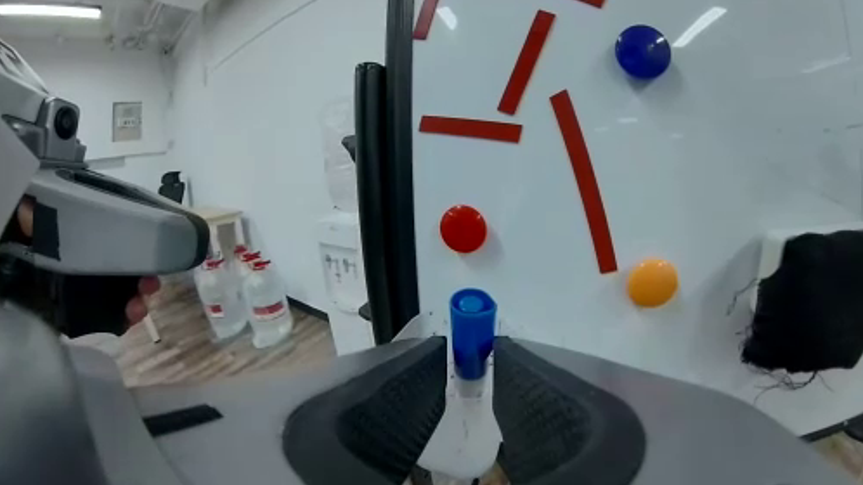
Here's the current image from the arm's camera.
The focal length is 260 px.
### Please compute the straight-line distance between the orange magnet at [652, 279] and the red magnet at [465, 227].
~113 mm

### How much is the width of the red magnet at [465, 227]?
~31 mm

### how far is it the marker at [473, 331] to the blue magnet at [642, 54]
~154 mm

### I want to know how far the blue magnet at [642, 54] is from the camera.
~106 mm

